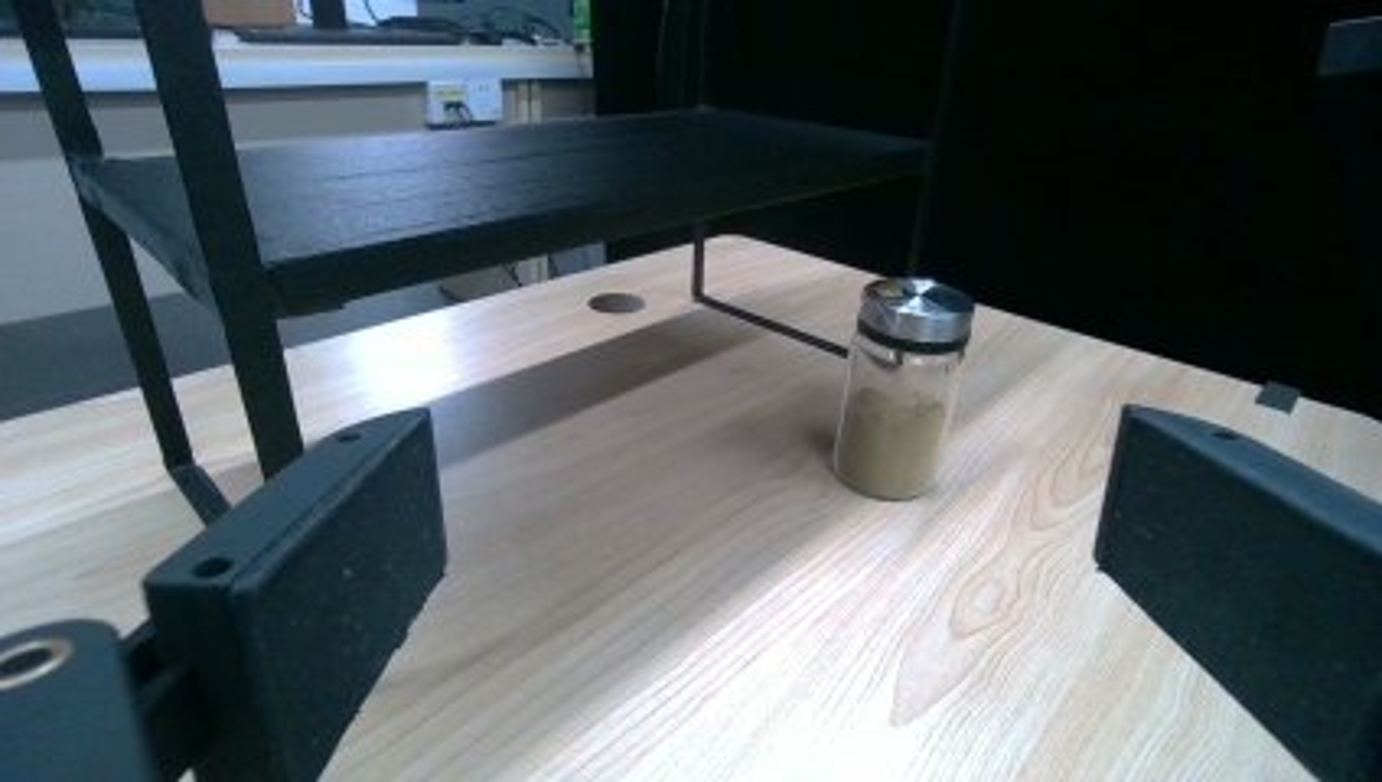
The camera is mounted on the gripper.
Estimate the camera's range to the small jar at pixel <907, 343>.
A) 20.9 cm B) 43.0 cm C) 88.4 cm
B
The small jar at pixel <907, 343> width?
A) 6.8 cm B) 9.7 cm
A
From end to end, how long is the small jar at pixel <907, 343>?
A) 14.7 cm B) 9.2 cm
A
